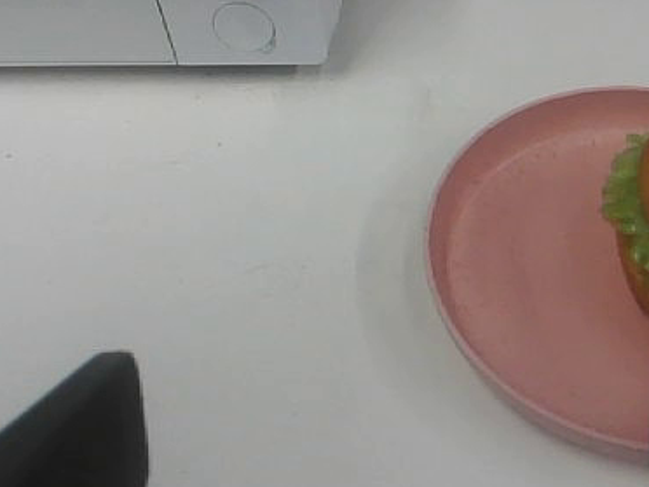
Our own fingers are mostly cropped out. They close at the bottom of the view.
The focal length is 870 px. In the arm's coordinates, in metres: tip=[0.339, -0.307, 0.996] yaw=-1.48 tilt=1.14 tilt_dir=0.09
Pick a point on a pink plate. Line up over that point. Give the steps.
Pink plate: at (526, 259)
Going straight down, the gripper lands: below the picture
Offset right in the picture ≈ 0.071 m
Offset up in the picture ≈ 0.215 m
Picture right, in the arm's axes = (cos(yaw), sin(yaw)) = (cos(-1.48), sin(-1.48)) = (0.091, -0.996)
Picture up, in the arm's axes = (-sin(yaw), cos(yaw)) = (0.996, 0.091)
Move = offset right × picture right + offset up × picture up = 0.071 × (0.091, -0.996) + 0.215 × (0.996, 0.091) = (0.221, -0.051) m
New position = tip + move = (0.339, -0.307) + (0.221, -0.051) = (0.560, -0.358) m
Length of the move = √(0.221² + (-0.051)²) = 0.227 m
Lined up to begin with (within 0.02 m)? 0.227 ≥ 0.02, so no
